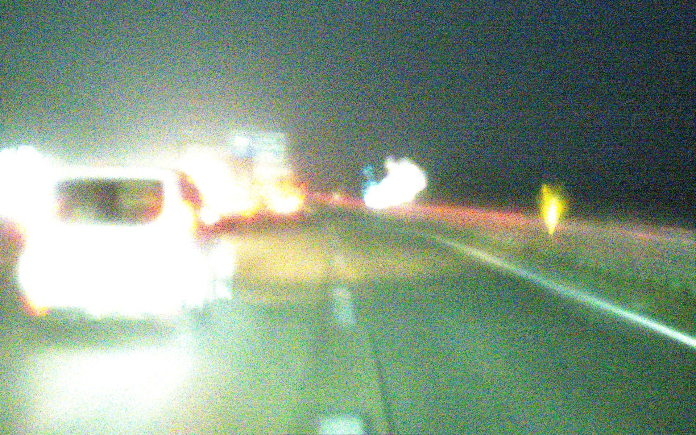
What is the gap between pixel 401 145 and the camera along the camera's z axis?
255 ft

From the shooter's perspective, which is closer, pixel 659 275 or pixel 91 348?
pixel 91 348

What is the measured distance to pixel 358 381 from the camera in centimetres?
1017

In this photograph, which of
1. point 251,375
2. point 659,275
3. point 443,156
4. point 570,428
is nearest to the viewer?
point 570,428

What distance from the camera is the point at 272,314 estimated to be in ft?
52.0

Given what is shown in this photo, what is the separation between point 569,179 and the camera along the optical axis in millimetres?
27036

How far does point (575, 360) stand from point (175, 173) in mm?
4247

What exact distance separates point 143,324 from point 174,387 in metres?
1.63

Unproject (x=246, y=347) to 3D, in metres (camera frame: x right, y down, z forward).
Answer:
(-0.91, 1.22, 11.35)

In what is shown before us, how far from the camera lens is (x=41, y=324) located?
36.8 feet

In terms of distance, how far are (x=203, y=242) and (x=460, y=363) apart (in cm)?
304

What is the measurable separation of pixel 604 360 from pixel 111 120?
222 ft

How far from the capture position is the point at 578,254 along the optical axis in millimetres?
26840

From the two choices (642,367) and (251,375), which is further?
(642,367)

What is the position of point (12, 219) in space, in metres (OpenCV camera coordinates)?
(-3.03, 0.06, 11.29)

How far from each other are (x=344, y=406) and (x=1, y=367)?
3.55 metres

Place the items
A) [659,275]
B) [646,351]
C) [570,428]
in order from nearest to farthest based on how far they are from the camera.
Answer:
[570,428] < [646,351] < [659,275]

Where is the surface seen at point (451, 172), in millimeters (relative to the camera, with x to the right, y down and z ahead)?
(6608, -2532, 77610)

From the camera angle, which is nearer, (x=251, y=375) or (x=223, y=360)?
(x=251, y=375)

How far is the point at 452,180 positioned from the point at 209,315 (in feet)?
219

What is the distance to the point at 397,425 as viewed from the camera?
8388mm

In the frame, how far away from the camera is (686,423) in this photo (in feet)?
28.3

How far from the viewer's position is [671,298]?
53.9 ft
